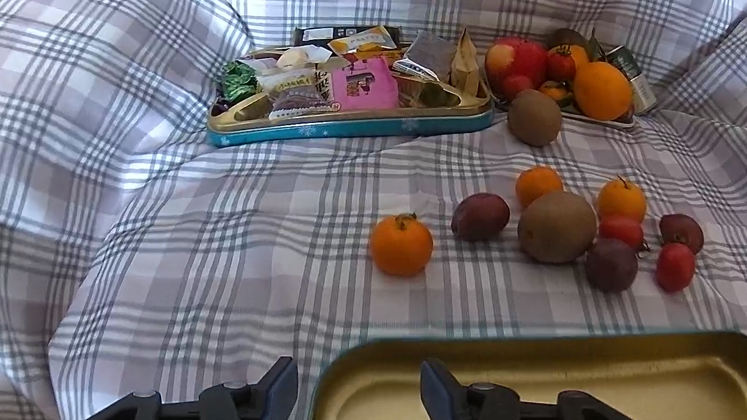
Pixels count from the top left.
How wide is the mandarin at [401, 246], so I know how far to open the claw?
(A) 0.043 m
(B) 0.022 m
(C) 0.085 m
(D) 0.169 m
(A) 0.043 m

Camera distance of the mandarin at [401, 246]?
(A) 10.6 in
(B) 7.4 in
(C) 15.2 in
(A) 10.6 in

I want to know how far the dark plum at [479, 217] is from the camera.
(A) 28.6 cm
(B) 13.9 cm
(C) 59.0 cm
(A) 28.6 cm

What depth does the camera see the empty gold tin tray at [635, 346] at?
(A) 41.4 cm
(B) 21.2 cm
(B) 21.2 cm

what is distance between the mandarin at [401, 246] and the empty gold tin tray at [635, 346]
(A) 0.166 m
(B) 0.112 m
(A) 0.166 m

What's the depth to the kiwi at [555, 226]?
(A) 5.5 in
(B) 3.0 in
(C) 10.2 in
(C) 10.2 in

